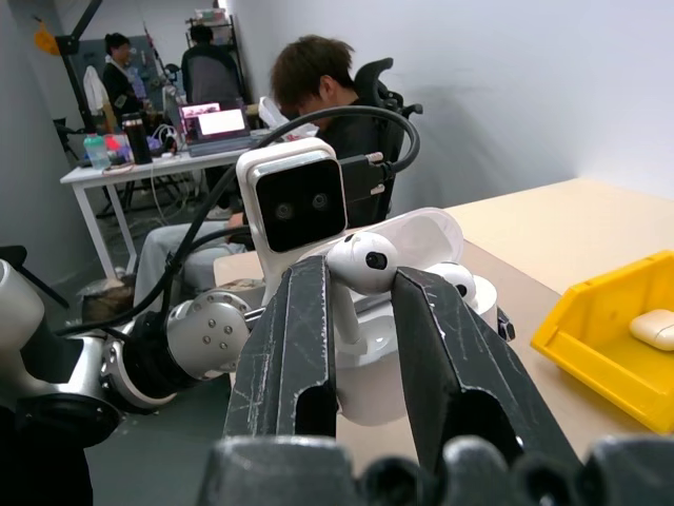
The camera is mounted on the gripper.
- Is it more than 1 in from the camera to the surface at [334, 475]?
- Yes.
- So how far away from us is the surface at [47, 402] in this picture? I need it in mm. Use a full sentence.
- The camera is separated from the surface at [47, 402] by 255 mm.
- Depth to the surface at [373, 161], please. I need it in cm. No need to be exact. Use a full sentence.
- In camera coordinates, the surface at [373, 161] has a depth of 21 cm.
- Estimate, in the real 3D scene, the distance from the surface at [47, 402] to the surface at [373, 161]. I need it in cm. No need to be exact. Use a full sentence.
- Taking depth into account, the surface at [47, 402] and the surface at [373, 161] are 25 cm apart.
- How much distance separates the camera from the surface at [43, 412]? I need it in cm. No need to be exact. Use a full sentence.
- The distance from the camera to the surface at [43, 412] is 25 cm.
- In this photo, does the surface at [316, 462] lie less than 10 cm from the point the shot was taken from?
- Yes.
